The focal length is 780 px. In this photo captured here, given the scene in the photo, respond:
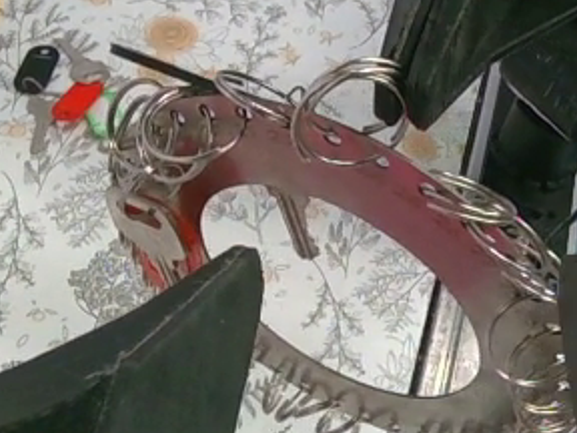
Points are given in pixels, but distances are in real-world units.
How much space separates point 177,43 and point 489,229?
0.49 m

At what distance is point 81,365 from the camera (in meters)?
0.09

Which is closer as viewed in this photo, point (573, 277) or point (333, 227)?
point (573, 277)

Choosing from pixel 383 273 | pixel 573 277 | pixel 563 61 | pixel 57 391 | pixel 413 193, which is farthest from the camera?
pixel 383 273

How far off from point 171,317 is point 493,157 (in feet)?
1.58

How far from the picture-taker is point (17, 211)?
0.52m

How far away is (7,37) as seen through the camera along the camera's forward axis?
59.8 cm

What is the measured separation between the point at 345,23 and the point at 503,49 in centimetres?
48.5

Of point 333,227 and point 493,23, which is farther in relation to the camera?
point 333,227

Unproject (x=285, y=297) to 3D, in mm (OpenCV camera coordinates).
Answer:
(-1, 50, 501)

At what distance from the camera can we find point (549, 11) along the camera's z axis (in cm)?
18.4

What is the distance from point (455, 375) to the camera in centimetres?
48.0

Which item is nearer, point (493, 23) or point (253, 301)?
point (253, 301)

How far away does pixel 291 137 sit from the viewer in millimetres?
163

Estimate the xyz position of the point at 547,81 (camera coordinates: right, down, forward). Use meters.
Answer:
(0.160, -0.084, 0.463)

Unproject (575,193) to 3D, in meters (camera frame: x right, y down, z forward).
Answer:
(0.216, -0.017, 0.564)

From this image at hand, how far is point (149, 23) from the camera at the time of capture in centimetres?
62.1

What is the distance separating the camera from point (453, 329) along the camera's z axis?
1.636ft

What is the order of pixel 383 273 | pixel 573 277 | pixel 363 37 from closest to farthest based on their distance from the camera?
pixel 573 277 → pixel 383 273 → pixel 363 37

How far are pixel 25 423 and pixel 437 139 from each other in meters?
0.54

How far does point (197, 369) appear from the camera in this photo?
11.4 centimetres

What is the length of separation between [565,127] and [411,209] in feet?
1.13

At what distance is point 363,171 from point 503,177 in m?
0.42
